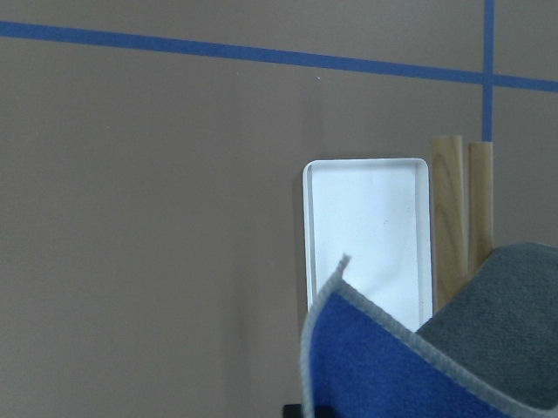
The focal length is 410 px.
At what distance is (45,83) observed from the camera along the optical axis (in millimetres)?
275

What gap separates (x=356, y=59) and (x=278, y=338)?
232 mm

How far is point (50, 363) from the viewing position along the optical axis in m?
0.281

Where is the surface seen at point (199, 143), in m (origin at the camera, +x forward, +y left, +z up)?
(0.301, 0.059, 0.051)

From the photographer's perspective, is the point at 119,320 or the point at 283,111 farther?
the point at 283,111

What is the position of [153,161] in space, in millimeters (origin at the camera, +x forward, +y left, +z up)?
(293, 91, 36)

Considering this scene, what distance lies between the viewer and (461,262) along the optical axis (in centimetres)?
20.1

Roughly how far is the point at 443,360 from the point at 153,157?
0.756 ft

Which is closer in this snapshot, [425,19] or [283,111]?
[283,111]

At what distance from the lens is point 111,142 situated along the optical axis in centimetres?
28.6

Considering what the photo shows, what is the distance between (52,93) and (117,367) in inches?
7.76

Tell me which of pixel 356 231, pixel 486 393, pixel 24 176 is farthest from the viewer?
pixel 356 231

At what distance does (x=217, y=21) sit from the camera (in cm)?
30.2

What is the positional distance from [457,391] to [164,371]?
0.225 metres

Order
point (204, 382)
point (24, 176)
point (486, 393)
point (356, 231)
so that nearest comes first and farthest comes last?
point (486, 393) → point (24, 176) → point (204, 382) → point (356, 231)

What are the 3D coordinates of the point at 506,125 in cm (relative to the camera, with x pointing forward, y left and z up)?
(36.6, -20.5, 7.7)

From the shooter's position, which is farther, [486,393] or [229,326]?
[229,326]

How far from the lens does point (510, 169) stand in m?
0.368

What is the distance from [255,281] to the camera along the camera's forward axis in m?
0.314

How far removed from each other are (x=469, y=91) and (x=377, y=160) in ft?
0.356

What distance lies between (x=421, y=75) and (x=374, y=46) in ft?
0.158

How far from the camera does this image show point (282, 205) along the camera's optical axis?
0.317 m

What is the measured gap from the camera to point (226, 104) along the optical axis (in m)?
0.305
